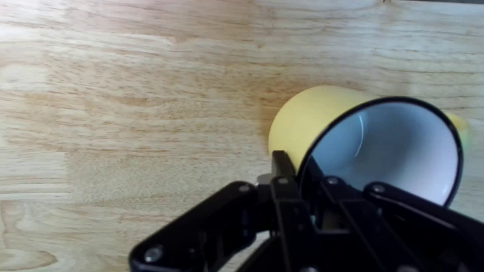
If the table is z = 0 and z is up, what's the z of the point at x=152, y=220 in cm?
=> 0.0 cm
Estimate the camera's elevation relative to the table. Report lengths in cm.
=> 23.2 cm
